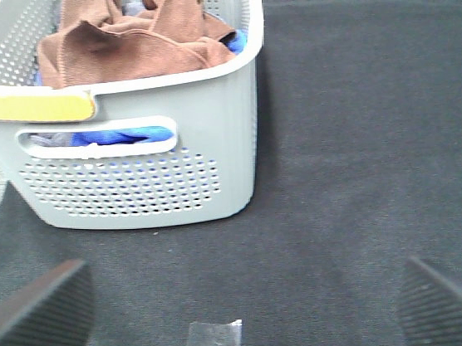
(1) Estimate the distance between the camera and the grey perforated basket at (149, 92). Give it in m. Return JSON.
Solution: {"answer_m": 0.283}
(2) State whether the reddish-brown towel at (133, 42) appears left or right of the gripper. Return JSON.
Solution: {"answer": "left"}
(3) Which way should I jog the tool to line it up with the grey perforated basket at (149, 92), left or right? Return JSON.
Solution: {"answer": "left"}
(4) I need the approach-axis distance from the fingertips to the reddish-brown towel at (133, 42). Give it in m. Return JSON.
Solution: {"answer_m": 0.380}
